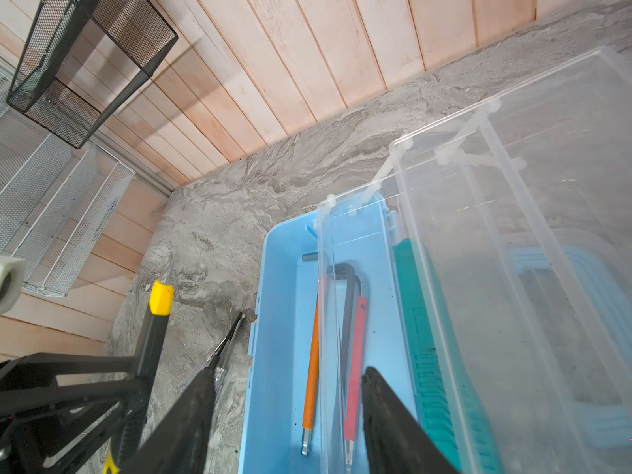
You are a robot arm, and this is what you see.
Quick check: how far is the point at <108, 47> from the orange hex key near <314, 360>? around 679 mm
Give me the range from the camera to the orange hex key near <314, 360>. around 300 mm
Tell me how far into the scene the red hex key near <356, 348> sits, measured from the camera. around 285 mm
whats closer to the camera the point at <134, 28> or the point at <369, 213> the point at <369, 213>
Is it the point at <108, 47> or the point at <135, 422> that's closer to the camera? the point at <135, 422>
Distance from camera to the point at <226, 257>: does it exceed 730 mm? nope
